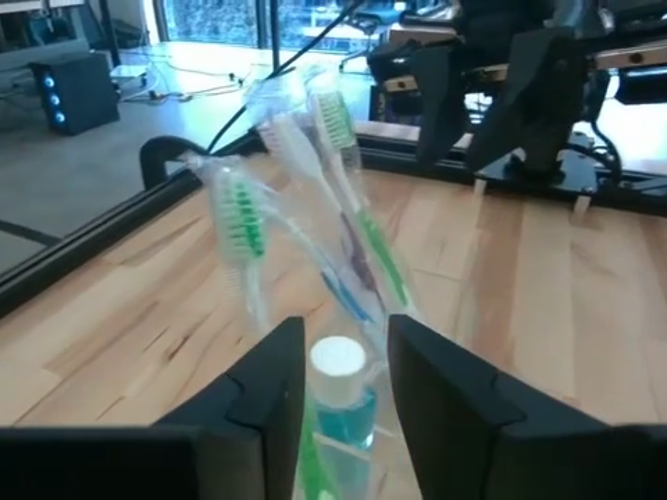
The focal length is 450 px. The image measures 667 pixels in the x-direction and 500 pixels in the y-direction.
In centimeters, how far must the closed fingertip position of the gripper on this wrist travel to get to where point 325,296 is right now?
25.5

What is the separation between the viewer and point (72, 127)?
10.356 feet

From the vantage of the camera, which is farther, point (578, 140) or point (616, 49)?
point (578, 140)

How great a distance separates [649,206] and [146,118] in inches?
143.38

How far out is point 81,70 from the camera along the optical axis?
309.8 cm

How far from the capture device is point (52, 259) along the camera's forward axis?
0.375 m

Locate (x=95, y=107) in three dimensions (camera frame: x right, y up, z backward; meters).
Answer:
(-1.778, 1.062, -3.255)

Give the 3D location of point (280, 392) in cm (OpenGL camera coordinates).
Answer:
(-0.8, -2.2, -6.7)

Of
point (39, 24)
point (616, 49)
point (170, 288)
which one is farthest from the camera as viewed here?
point (39, 24)

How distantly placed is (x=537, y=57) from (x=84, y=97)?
364.5 cm

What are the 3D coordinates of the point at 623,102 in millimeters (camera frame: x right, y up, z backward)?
(161, 82, -257)

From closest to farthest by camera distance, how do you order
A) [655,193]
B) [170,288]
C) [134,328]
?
[134,328] < [170,288] < [655,193]

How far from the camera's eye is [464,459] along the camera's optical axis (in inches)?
2.66

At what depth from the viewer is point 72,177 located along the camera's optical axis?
8.448ft

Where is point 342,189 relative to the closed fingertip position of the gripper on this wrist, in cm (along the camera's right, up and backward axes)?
(0.0, 5.2, -12.9)

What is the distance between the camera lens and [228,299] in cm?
36.1

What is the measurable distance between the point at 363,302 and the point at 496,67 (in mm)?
170

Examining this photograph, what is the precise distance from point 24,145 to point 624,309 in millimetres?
3641

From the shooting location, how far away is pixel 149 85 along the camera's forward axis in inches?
159.64

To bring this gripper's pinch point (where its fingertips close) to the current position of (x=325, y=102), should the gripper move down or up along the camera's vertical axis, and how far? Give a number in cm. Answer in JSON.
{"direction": "up", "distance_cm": 9.4}

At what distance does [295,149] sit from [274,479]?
0.490 ft

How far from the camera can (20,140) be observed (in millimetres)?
3052

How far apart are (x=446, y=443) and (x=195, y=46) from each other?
5564 millimetres

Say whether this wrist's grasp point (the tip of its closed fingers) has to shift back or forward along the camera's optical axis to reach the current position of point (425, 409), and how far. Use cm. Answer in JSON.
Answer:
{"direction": "back", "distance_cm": 2.8}

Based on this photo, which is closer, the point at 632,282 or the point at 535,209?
the point at 632,282

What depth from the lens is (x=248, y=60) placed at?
4.650 metres

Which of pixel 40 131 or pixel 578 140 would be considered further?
pixel 40 131
